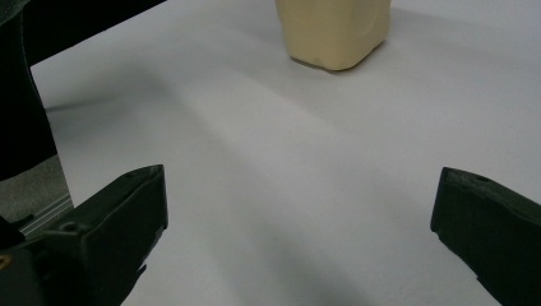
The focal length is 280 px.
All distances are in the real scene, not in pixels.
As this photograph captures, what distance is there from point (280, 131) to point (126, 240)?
0.170 metres

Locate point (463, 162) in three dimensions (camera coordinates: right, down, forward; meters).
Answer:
(0.119, 0.006, 0.169)

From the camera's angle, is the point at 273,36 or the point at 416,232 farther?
the point at 273,36

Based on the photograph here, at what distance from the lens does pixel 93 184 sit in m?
0.240

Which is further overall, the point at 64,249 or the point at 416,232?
the point at 416,232

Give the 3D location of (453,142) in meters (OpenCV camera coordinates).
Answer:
(0.120, -0.007, 0.180)

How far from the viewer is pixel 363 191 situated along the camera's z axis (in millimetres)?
174

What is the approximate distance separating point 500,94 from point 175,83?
11.72 inches

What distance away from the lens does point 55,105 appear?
0.351 metres

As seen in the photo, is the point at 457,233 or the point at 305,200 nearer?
the point at 457,233

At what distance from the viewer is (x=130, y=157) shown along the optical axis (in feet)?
0.823

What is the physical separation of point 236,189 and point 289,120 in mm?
73

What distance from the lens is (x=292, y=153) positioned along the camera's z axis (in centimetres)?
20.8

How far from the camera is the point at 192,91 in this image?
0.968ft

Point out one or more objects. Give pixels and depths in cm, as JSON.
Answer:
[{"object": "cup", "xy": [333, 31], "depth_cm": 22.2}]

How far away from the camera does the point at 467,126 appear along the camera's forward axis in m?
0.184

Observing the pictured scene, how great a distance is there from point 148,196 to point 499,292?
0.089 meters

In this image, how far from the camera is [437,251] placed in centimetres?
14.2
